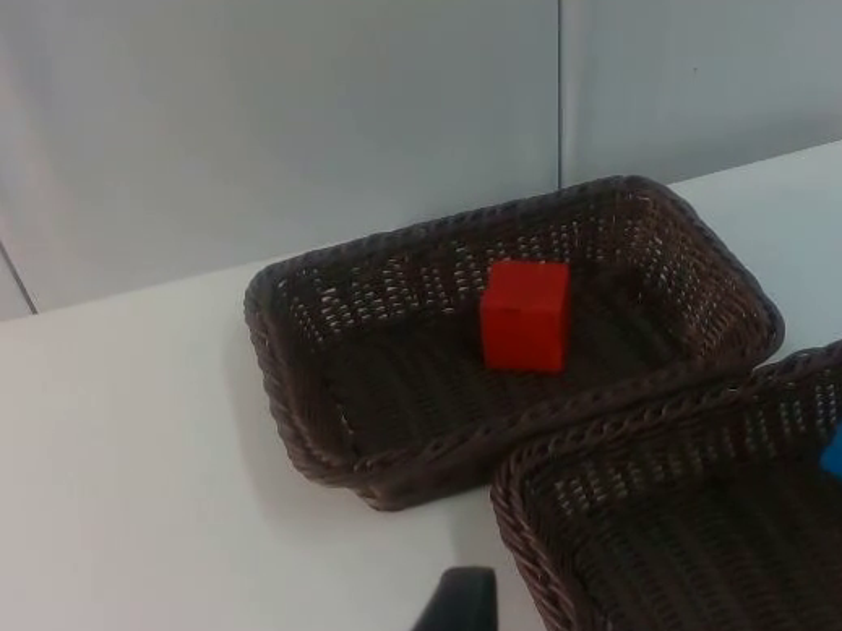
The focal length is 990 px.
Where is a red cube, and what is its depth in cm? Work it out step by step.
Pixel: (524, 309)
Endpoints: (524, 261), (524, 369)
Size in the image = 369 − 261 = 108 px
True size ≈ 6.6 cm
Depth = focal length × true size ÷ size in the image = 990 × 6.6 ÷ 108 = 60.5 cm
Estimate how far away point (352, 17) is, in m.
0.62
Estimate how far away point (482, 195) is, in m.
0.76
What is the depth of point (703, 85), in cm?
76.5
